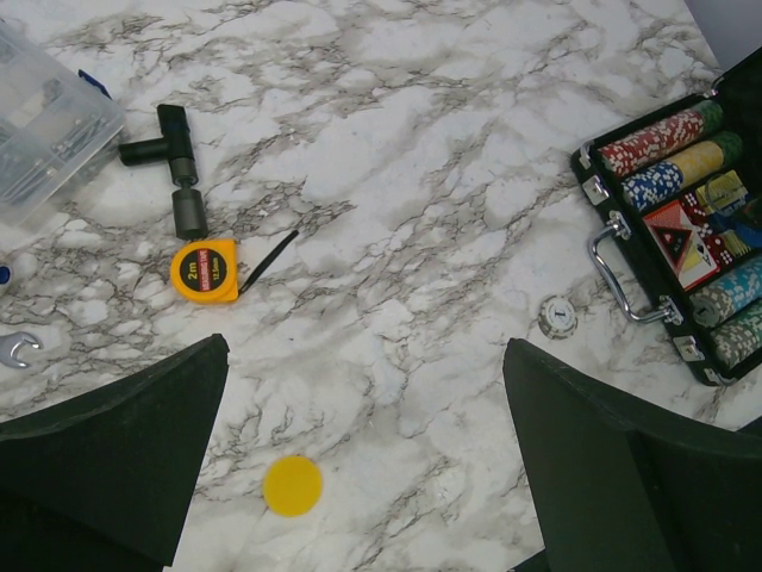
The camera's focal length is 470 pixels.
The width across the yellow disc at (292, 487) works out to 0.049 meters.
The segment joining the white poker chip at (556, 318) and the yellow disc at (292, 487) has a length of 0.306 meters.
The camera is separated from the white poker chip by 0.483 meters.
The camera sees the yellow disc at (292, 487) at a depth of 0.403 meters.
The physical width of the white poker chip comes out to 0.041 meters.
